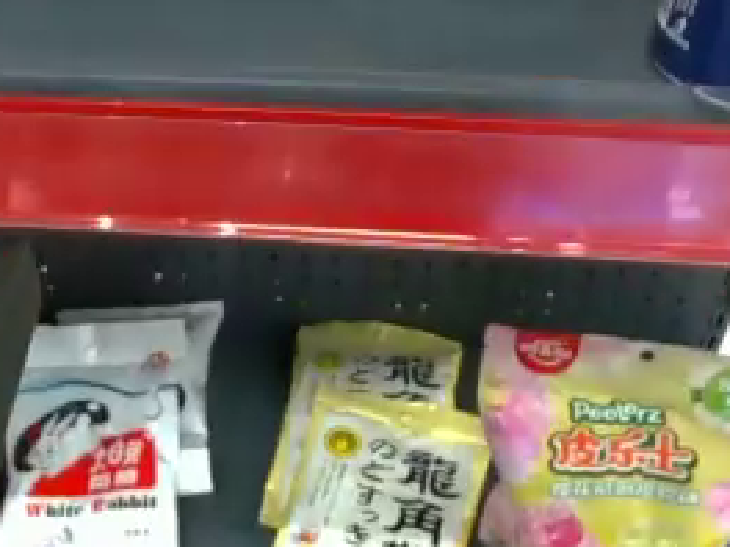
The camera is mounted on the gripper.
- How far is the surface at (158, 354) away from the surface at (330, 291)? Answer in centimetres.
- As the crow flies, the surface at (158, 354) to the surface at (330, 291) is 15.7 cm.
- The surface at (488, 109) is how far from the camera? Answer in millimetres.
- In camera coordinates, the surface at (488, 109) has a depth of 265 mm.
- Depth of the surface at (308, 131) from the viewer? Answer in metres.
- From the viewpoint of this photo, the surface at (308, 131) is 0.263 m away.
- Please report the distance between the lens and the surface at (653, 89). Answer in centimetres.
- The depth of the surface at (653, 89) is 26.9 cm.
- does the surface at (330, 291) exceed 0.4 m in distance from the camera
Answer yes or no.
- yes
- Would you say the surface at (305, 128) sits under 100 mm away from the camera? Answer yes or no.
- no
